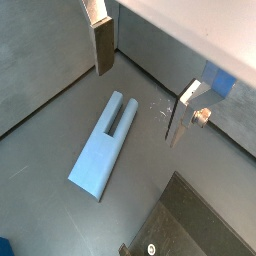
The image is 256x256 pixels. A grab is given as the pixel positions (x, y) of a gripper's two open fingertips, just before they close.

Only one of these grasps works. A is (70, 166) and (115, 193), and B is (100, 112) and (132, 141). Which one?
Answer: B

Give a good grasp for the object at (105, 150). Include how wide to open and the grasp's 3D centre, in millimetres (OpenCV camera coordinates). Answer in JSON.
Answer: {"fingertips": [[90, 131], [127, 151]], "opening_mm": 74, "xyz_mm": [-29, 16, 271]}

